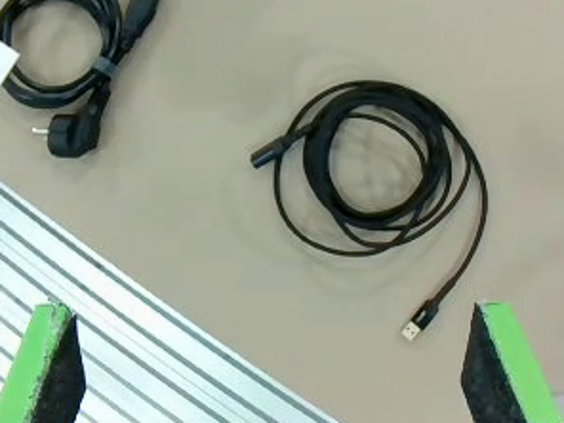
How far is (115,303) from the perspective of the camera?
720 mm

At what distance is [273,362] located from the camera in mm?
560

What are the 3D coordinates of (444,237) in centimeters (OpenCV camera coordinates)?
(13.1, 2.2, 54.9)

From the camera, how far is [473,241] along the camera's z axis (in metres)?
0.546

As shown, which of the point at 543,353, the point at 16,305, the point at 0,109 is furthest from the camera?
the point at 16,305

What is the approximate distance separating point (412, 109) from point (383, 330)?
7.03 inches

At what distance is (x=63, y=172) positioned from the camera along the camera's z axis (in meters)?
0.575

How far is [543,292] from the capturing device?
0.542 m

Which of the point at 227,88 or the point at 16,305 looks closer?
the point at 227,88

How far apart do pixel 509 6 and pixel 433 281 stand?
0.236m

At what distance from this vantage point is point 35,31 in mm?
577

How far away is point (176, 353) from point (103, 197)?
219mm

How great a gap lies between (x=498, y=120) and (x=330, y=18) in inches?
6.36

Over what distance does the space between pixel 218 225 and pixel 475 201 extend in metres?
0.210

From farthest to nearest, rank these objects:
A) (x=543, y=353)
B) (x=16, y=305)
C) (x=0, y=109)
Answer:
(x=16, y=305) → (x=0, y=109) → (x=543, y=353)

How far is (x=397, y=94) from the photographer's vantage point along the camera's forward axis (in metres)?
0.542

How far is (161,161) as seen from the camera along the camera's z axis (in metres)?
0.567

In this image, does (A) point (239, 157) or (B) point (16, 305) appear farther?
(B) point (16, 305)

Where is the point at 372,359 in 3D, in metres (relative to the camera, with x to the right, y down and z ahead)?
(0.074, 0.120, 0.554)

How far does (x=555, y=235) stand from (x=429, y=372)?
0.497ft

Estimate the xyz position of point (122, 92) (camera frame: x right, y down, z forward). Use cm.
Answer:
(-13.5, -10.0, 57.0)

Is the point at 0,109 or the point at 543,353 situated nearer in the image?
the point at 543,353

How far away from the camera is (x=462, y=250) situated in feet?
1.796
